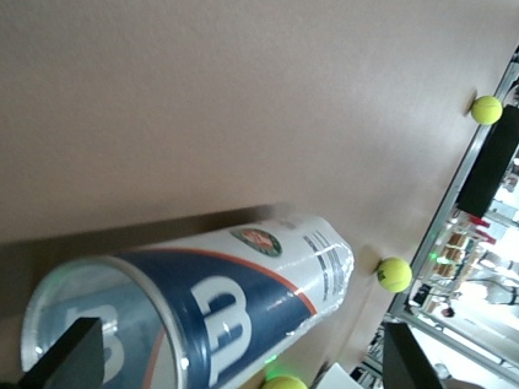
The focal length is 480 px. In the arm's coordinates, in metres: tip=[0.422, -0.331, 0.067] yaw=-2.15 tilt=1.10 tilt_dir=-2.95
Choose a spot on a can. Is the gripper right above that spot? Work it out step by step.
Can: at (198, 309)
Going straight down, the gripper lands at: (186, 308)
Error right in the picture ≈ 0.003 m
Error up in the picture ≈ -0.005 m
Picture right, in the arm's axes = (cos(yaw), sin(yaw)) = (cos(-2.15), sin(-2.15)) = (-0.547, -0.837)
Picture up, in the arm's axes = (-sin(yaw), cos(yaw)) = (0.837, -0.547)
Move = error right × picture right + error up × picture up = 0.003 × (-0.547, -0.837) + (-0.005) × (0.837, -0.547) = (-0.006, 0.000) m
Target = tip + move = (0.422, -0.331) + (-0.006, 0.000) = (0.416, -0.331) m
Length of the move = √((-0.006)² + 0.000²) = 0.006 m
Lined up (within 0.02 m)? 0.006 < 0.02, so yes
